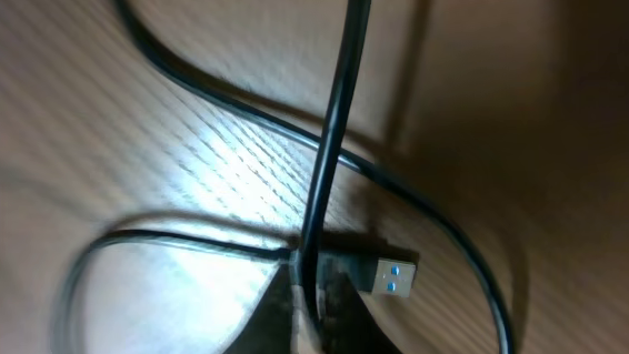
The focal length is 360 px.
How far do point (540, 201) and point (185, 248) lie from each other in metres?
0.12

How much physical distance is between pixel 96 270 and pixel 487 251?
15.0 cm

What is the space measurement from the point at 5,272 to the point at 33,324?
2.8cm

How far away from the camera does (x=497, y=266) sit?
119mm

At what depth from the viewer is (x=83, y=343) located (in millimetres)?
159

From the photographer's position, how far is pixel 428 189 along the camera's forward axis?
11.5 centimetres

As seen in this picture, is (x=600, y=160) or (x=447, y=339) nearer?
(x=600, y=160)

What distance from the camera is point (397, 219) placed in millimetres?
120

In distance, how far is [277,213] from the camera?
0.413 feet

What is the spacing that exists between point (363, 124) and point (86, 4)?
4.00 inches

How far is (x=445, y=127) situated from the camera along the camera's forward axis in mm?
109

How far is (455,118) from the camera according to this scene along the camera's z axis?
108 millimetres

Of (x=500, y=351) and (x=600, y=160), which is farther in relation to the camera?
(x=500, y=351)

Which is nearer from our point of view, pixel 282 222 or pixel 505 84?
pixel 505 84

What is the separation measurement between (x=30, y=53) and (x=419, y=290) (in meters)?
0.16

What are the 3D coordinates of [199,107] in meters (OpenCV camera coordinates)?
(-0.039, -0.024, 0.120)

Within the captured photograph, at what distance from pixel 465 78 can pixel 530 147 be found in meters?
0.03

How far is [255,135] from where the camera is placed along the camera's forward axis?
0.392 ft

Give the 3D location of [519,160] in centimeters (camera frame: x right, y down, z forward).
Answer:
(6.1, -0.5, 10.9)

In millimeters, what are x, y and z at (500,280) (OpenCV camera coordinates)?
(60, 34, 120)

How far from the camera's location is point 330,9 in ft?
0.34
